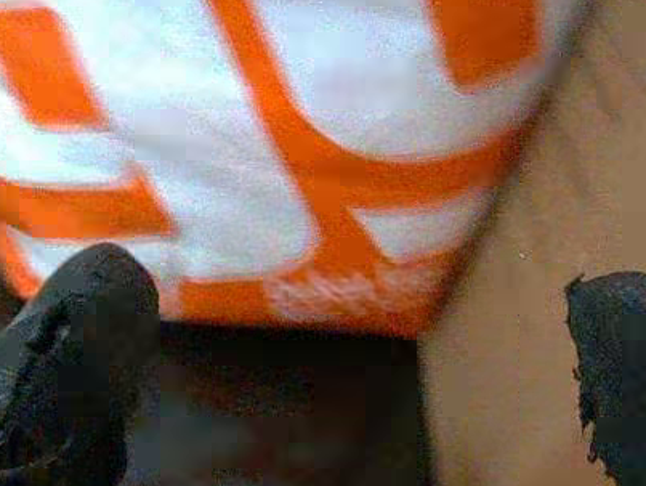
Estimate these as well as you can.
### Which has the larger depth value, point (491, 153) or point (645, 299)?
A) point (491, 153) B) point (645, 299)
A

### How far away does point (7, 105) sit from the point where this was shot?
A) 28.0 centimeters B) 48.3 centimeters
A

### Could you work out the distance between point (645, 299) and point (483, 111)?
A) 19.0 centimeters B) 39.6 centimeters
A

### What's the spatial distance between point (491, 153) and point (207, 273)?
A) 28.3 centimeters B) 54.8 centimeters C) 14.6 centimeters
C

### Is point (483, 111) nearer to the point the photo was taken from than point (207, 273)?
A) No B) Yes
B

